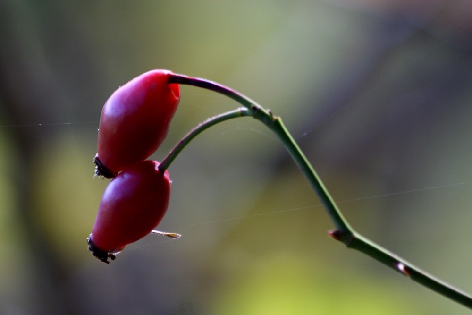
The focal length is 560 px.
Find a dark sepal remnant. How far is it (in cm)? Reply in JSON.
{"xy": [99, 251], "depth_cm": 9.8}
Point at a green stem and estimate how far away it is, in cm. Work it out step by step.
Position in the image: (198, 131)
Opposite edges: (158, 166), (242, 107)
Size in pixels = √((242 − 158)² + (166 − 107)²) = 103 px
Actual size ≈ 1.6 cm
Distance from the camera = focal length × actual size / size in pixels = 560 × 1.6 / 103 = 8.7 cm
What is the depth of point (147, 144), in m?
0.092
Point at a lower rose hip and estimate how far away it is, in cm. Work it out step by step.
Position in the image: (130, 208)
Opposite edges: (95, 256), (158, 163)
Size in pixels = √((158 − 95)² + (256 − 163)²) = 112 px
Actual size ≈ 1.9 cm
Distance from the camera = focal length × actual size / size in pixels = 560 × 1.9 / 112 = 9.5 cm
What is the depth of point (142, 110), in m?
0.090
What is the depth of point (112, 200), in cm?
9.3
